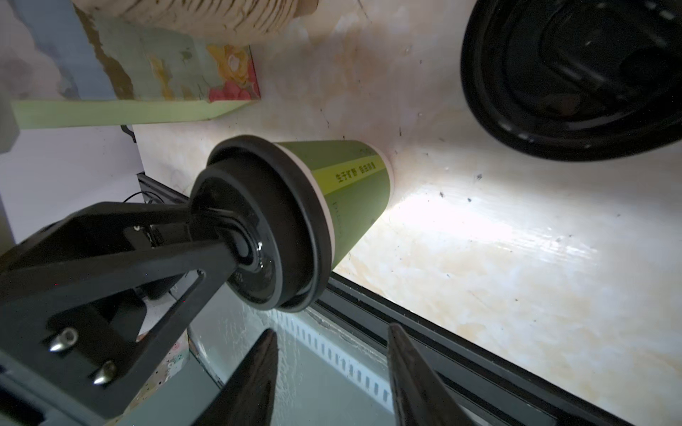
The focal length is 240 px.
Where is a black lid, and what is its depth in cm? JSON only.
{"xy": [254, 197], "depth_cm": 9.4}
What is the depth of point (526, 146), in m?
0.11
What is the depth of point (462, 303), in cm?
18.5
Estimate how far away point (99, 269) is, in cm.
9.2
